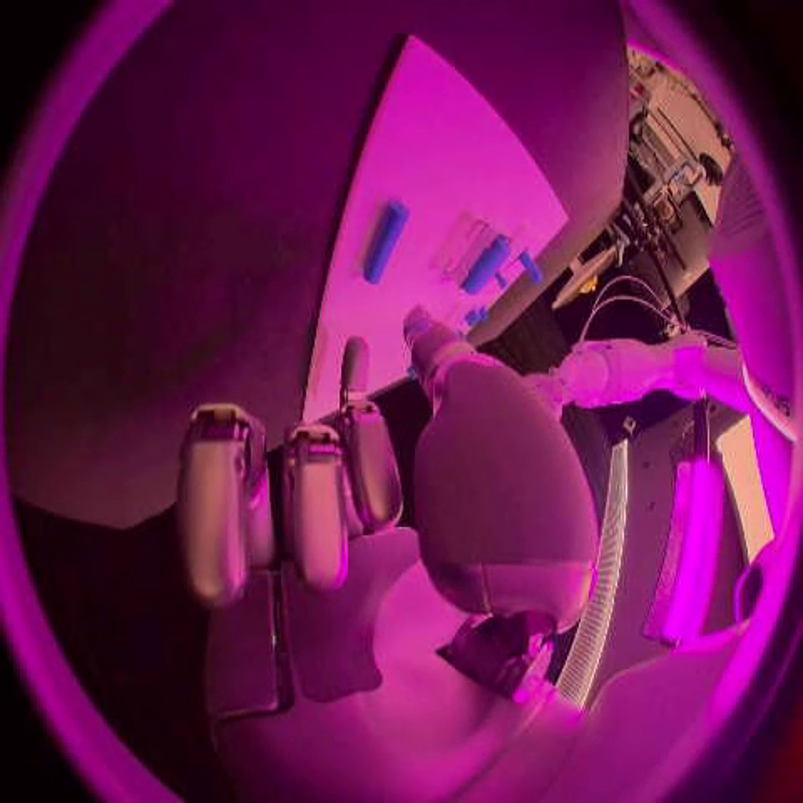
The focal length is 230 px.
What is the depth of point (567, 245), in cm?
38.3
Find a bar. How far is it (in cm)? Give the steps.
Position in the image: (387, 238)
Endpoints: (367, 277), (400, 204)
Apparent size = sqrt((400 - 367)^2 + (277 - 204)^2) = 80 px
Real size ≈ 4.7 cm
Depth = focal length * real size / apparent size = 230 * 4.7 / 80 = 13.5 cm
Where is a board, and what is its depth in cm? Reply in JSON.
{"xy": [435, 151], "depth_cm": 10.6}
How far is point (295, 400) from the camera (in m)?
0.279
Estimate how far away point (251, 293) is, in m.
0.123
